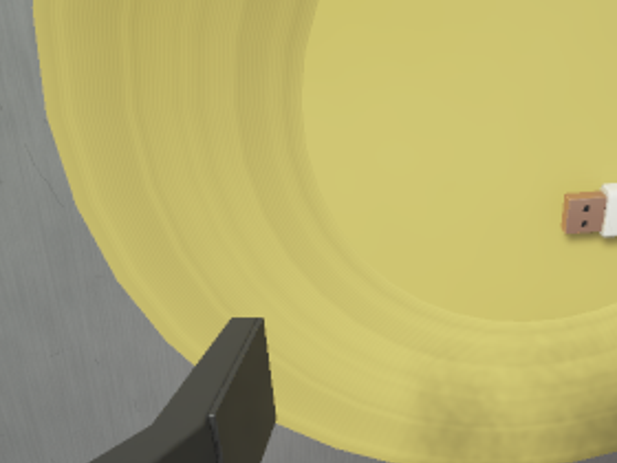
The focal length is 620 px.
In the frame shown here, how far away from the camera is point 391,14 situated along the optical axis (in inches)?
6.10

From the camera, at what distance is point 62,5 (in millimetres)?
142

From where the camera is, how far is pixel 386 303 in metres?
0.196

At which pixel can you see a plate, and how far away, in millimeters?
[532, 27], 154 millimeters

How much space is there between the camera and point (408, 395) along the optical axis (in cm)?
20.5

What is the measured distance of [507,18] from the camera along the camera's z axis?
0.504ft

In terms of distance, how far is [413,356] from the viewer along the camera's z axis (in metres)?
0.202
